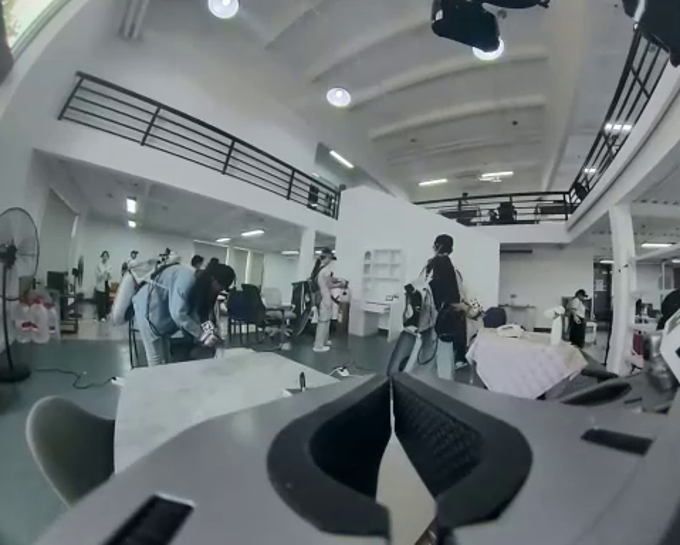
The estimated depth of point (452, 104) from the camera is 3.884m.
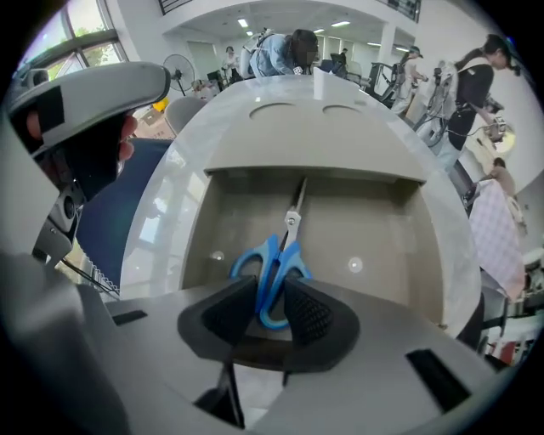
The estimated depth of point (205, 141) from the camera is 0.236m.
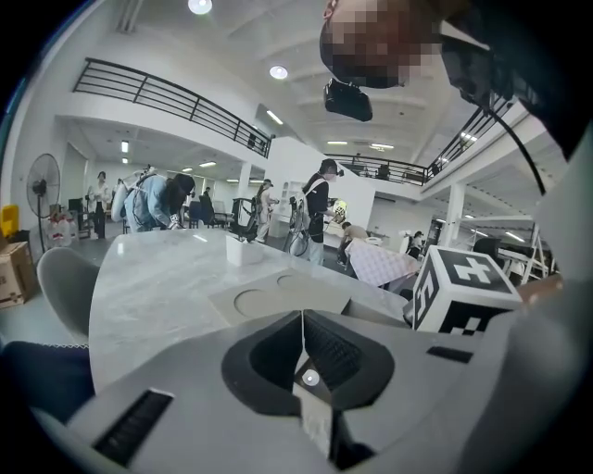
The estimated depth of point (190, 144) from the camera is 2.686m.
